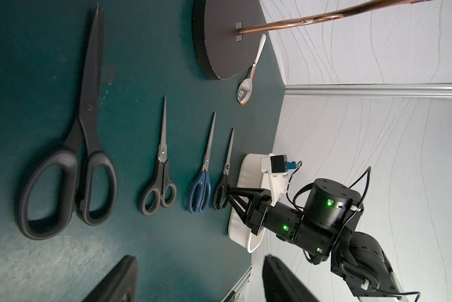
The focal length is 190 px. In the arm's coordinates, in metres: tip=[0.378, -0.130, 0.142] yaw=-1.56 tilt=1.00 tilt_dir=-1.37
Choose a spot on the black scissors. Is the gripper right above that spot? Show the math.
Black scissors: at (40, 230)
Spot straight below the gripper: (80, 199)
Error right in the image ≈ -0.030 m
Error up in the image ≈ -0.013 m
Image right, in the arm's axes = (cos(yaw), sin(yaw)) = (cos(-1.56), sin(-1.56)) = (0.011, -1.000)
Image up, in the arm's axes = (-sin(yaw), cos(yaw)) = (1.000, 0.011)
Move = error right × image right + error up × image up = -0.030 × (0.011, -1.000) + (-0.013) × (1.000, 0.011) = (-0.013, 0.030) m
Target = tip + move = (0.378, -0.130) + (-0.013, 0.030) = (0.365, -0.100) m
Length of the move = √((-0.013)² + 0.030²) = 0.033 m
Lined up (within 0.02 m)? 0.033 ≥ 0.02, so no
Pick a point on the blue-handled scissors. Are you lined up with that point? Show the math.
Blue-handled scissors: at (199, 193)
Spot straight below the gripper: (80, 199)
Error right in the image ≈ 0.177 m
Error up in the image ≈ -0.071 m (measured in the arm's xy plane; from this camera angle, the point appears above the landing spot)
Image right, in the arm's axes = (cos(yaw), sin(yaw)) = (cos(-1.56), sin(-1.56)) = (0.011, -1.000)
Image up, in the arm's axes = (-sin(yaw), cos(yaw)) = (1.000, 0.011)
Move = error right × image right + error up × image up = 0.177 × (0.011, -1.000) + (-0.071) × (1.000, 0.011) = (-0.069, -0.178) m
Target = tip + move = (0.378, -0.130) + (-0.069, -0.178) = (0.309, -0.308) m
Length of the move = √((-0.069)² + (-0.178)²) = 0.191 m
Lined up (within 0.02 m)? 0.191 ≥ 0.02, so no
